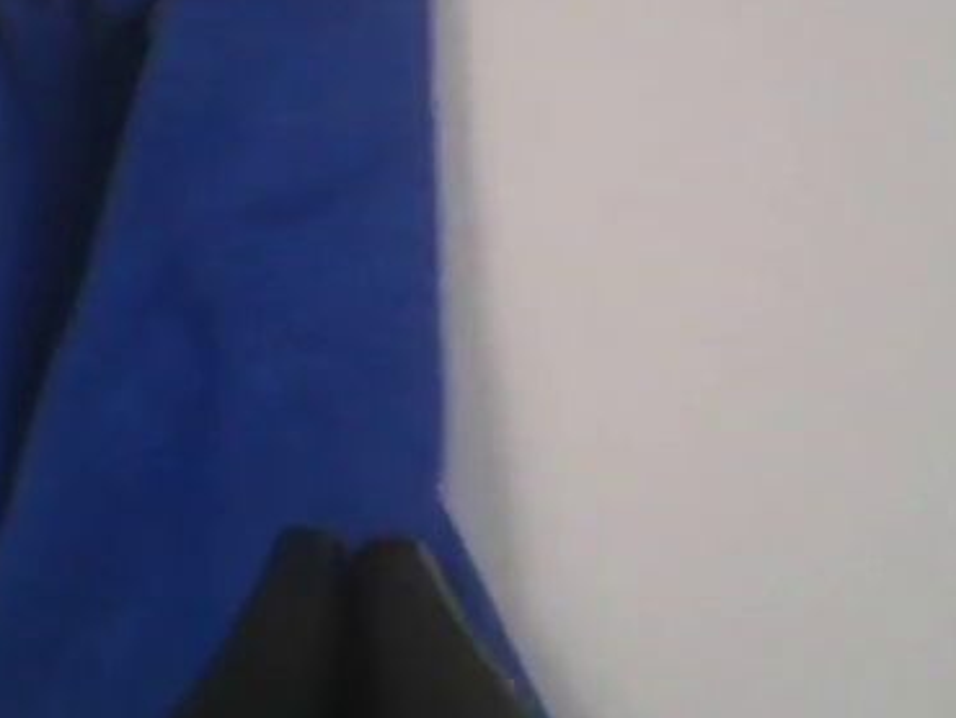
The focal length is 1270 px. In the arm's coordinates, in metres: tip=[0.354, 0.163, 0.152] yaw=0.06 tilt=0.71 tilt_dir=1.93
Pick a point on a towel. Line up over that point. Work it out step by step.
Towel: at (94, 324)
Where the gripper would land: (508, 678)
Error right in the picture ≈ -0.088 m
Error up in the picture ≈ 0.074 m
Picture right, in the arm's axes = (cos(yaw), sin(yaw)) = (cos(0.06), sin(0.06)) = (0.998, 0.060)
Picture up, in the arm's axes = (-sin(yaw), cos(yaw)) = (-0.060, 0.998)
Move = error right × picture right + error up × picture up = -0.088 × (0.998, 0.060) + 0.074 × (-0.060, 0.998) = (-0.092, 0.069) m
Target = tip + move = (0.354, 0.163) + (-0.092, 0.069) = (0.262, 0.232) m
Distance to move = √((-0.092)² + 0.069²) = 0.115 m
Lined up to begin with (within 0.02 m)? 0.115 ≥ 0.02, so no
